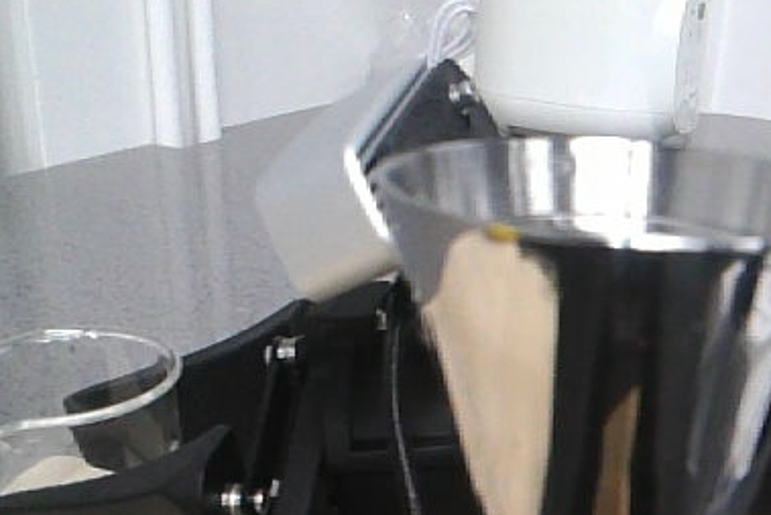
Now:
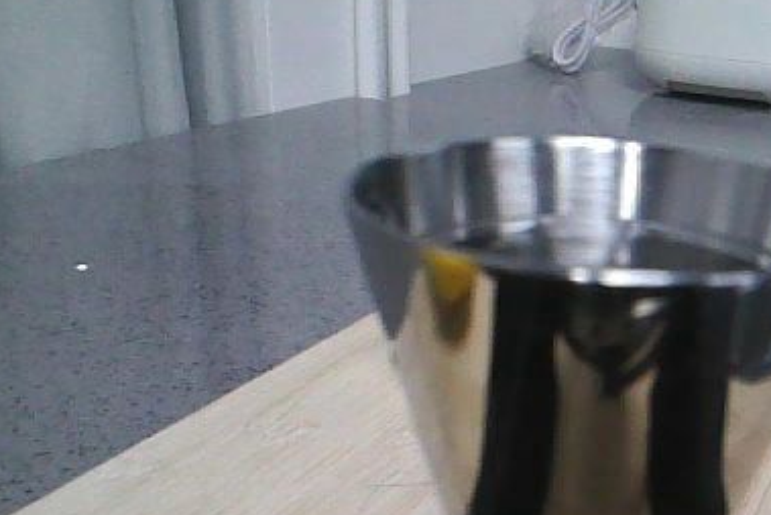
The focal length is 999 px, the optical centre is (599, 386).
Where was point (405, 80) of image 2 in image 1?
[214, 124]
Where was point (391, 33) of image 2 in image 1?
[195, 75]
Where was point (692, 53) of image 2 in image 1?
[532, 97]
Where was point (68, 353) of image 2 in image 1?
out of view
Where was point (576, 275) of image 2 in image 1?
moved
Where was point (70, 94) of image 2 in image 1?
out of view
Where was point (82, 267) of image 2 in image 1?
out of view
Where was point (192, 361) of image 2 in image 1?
out of view
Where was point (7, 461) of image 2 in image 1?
out of view
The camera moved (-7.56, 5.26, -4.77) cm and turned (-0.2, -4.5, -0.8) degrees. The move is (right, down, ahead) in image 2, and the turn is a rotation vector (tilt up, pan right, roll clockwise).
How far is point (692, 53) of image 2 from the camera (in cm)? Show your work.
Match in image 1: (532, 97)
Lens distortion: small
With the camera's turn undone = (532, 97) rotated by (0.2, 4.5, 0.8) degrees = (615, 93)
Parallax in x = 615 - 692 = -77 px
Pixels from centre = 615 - 599 = 16 px
Depth = (focal length * move right - pixels from centre * move ahead) / parallax = (999 * (-7.56) - 16 * (-4.77)) / (-77) = (-7552.44 - (-76.32)) / (-77) = -7476.12 / (-77) = 97.1 cm
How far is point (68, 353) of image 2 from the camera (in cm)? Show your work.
Match in image 1: out of view, so can't triangulate
Depth: about 36.8 cm
